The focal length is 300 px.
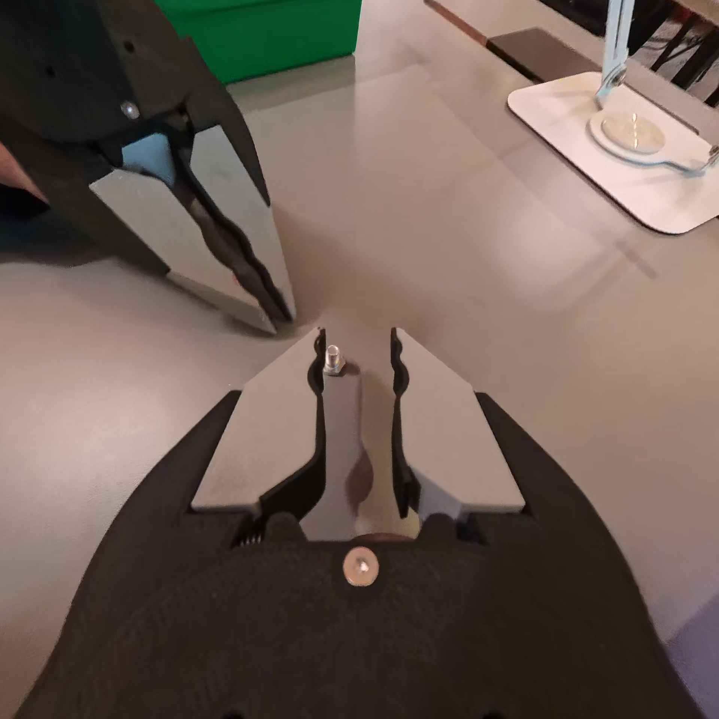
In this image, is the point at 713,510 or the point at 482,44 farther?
the point at 482,44

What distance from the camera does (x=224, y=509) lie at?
0.062m

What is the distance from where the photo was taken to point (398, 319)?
207 mm

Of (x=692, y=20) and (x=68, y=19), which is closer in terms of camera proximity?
(x=68, y=19)

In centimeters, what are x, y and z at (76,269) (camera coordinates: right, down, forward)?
(-18.9, -6.0, 20.1)

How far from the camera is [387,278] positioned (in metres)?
0.220

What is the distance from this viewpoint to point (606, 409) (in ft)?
0.631

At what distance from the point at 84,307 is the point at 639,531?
35.1cm

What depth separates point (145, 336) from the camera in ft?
0.612

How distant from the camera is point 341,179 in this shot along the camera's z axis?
0.845 feet

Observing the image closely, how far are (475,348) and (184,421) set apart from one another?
7.24 inches

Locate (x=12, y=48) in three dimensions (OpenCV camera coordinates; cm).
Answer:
(-11.9, -10.6, 10.3)

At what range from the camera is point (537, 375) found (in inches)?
7.80

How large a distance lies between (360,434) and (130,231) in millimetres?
147

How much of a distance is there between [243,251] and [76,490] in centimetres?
14.9

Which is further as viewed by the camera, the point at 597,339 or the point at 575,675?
the point at 597,339

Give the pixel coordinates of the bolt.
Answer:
(332,360)

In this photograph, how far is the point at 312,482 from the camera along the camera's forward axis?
71 mm
